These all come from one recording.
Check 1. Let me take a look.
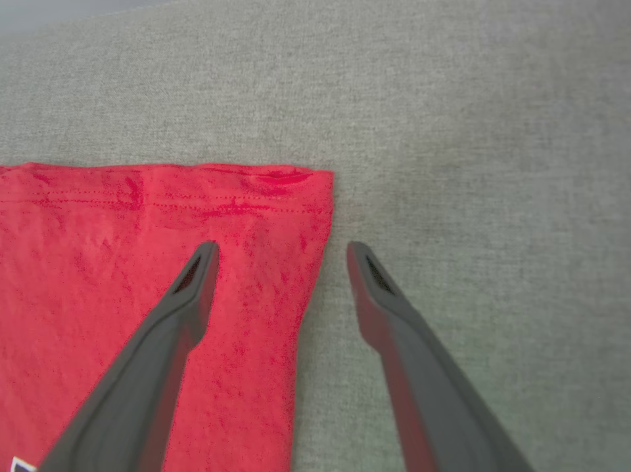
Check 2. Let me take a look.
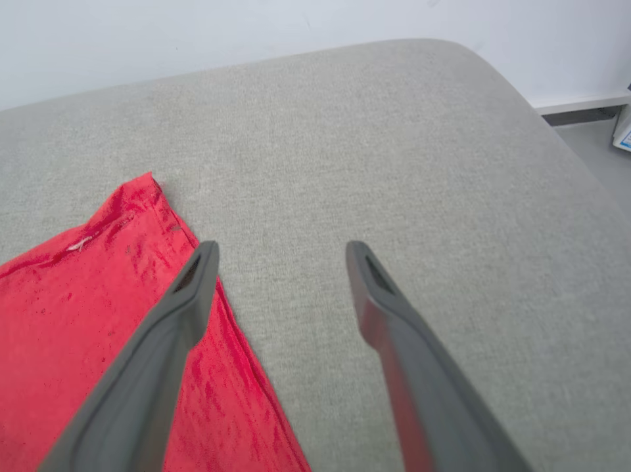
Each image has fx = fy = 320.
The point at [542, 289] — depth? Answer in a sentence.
The point at [542, 289] sits about 213 mm away.
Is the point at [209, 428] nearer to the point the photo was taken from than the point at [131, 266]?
Yes
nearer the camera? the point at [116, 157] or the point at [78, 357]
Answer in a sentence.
I'd say the point at [78, 357].
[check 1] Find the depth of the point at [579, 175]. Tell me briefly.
Maybe 145 mm.
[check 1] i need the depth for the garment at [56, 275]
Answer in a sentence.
The garment at [56, 275] sits about 154 mm away.
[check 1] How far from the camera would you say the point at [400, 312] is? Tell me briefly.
Looks like 82 mm.
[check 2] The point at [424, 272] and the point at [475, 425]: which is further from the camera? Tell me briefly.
the point at [424, 272]
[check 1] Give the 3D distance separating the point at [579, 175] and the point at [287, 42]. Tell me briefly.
Straight line: 152 mm.
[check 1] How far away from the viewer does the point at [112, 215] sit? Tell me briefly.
158 mm or so.
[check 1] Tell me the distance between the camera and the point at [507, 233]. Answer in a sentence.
The point at [507, 233] sits about 142 mm away.
